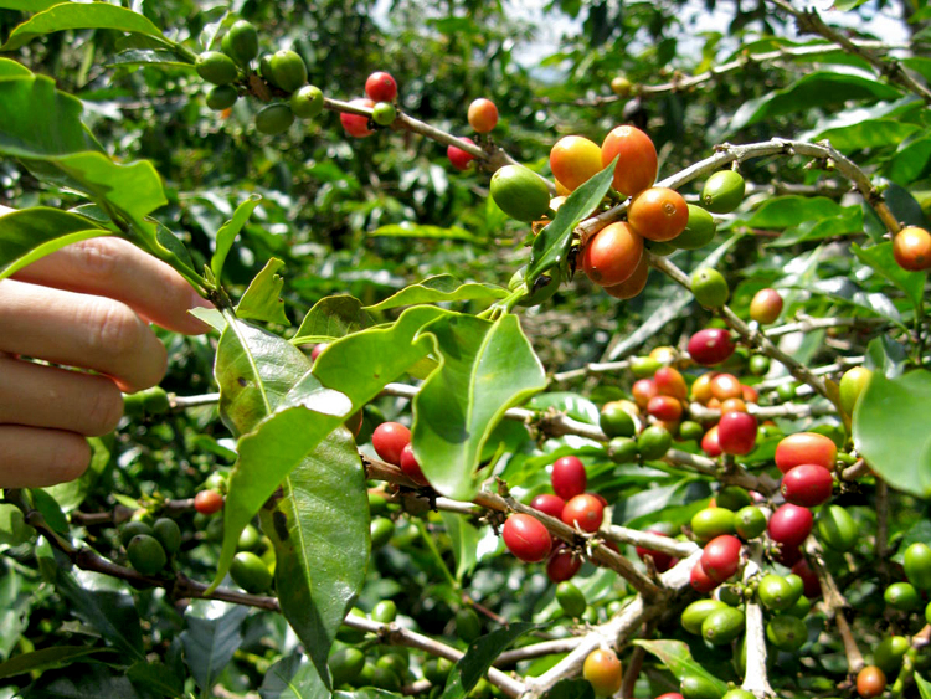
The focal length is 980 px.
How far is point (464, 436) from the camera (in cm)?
17.3
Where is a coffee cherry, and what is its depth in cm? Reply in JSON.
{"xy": [629, 159], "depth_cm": 22.4}
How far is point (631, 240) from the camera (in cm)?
21.3
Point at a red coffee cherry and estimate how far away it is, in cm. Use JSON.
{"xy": [806, 451], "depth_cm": 27.2}
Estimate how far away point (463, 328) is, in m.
0.192
